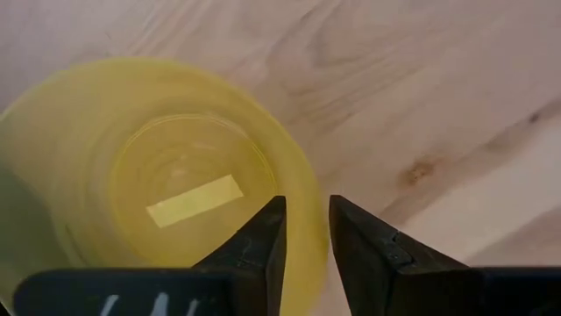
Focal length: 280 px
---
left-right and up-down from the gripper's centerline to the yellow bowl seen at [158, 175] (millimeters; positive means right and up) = -72, 0
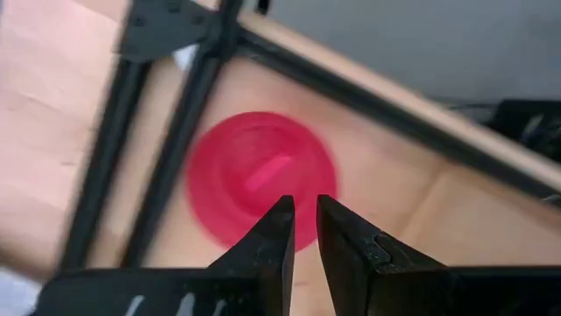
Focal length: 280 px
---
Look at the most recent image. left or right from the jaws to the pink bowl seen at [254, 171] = left
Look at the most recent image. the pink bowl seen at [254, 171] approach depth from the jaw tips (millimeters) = 149
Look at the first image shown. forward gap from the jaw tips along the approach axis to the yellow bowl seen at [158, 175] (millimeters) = 33
